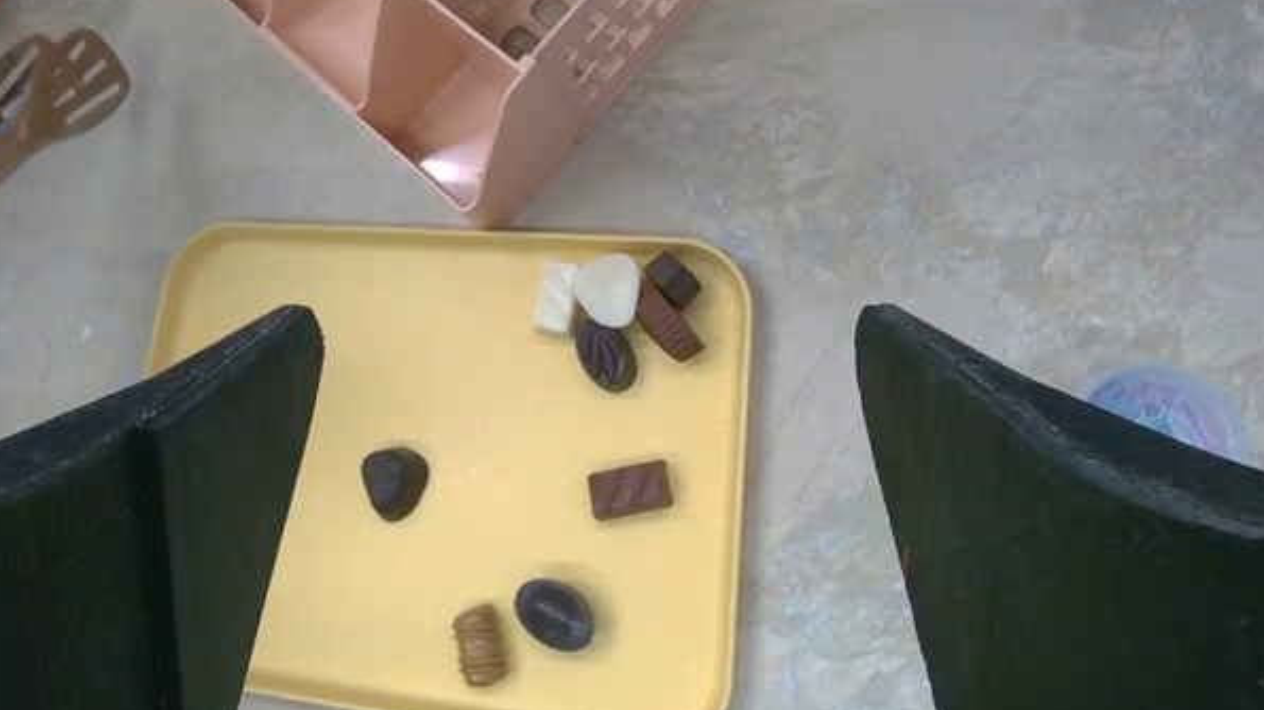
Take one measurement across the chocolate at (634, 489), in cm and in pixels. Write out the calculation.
True span ≈ 3.5 cm
Edge pixels: (592, 498), (668, 482)
Apparent span = √((668 − 592)² + (498 − 482)²) = 78 px
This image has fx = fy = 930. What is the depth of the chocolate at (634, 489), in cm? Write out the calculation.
Distance from the camera = focal length × true span ÷ apparent span = 930 × 3.5 ÷ 78 = 41.7 cm
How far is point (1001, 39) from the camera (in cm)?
43.6
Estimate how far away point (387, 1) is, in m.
0.418
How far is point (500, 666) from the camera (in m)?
0.396
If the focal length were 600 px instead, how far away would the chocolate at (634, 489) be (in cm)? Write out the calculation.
Distance from the camera = focal length × true span ÷ apparent span = 600 × 3.5 ÷ 78 = 26.9 cm
